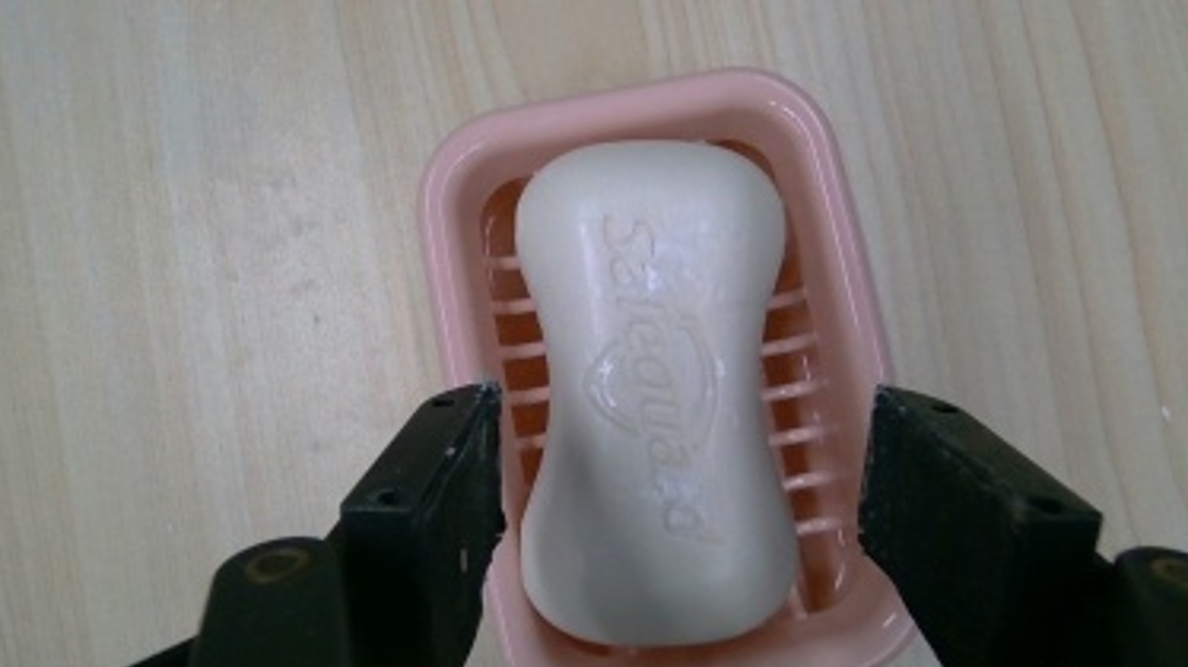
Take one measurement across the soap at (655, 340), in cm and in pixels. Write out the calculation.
True size ≈ 9.2 cm
Edges: (652, 140), (662, 645)
Size in pixels = √((662 − 652)² + (645 − 140)²) = 505 px
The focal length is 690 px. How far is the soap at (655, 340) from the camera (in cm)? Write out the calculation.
Depth = focal length × true size / size in pixels = 690 × 9.2 / 505 = 12.6 cm
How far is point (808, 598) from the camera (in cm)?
14.5
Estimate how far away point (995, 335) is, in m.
0.17
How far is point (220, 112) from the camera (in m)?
0.17
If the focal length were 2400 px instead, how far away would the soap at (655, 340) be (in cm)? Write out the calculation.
Depth = focal length × true size / size in pixels = 2400 × 9.2 / 505 = 43.7 cm
